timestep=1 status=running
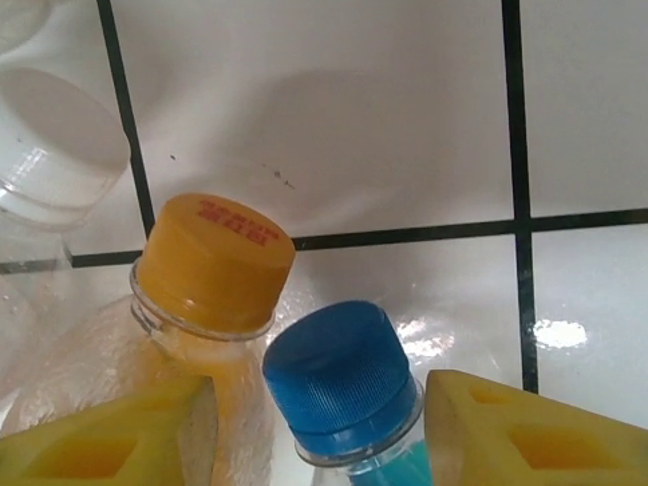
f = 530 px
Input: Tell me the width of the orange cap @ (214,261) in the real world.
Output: ~2.9 cm
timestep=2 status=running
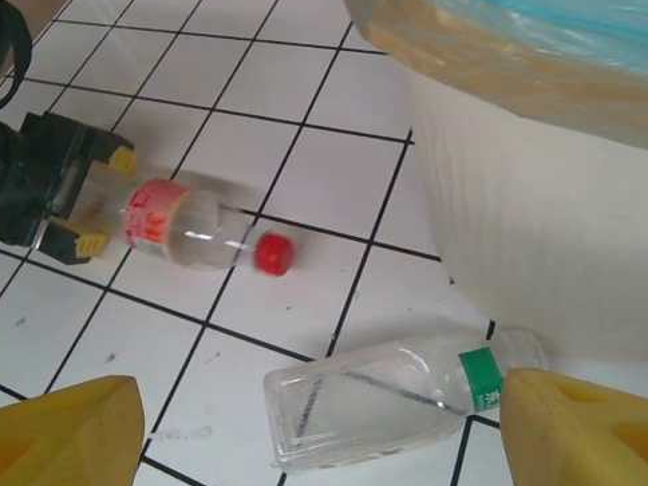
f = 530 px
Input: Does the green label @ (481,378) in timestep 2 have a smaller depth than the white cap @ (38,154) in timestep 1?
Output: No
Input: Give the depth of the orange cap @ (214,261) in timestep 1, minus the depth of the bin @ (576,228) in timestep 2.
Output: -9.7 cm
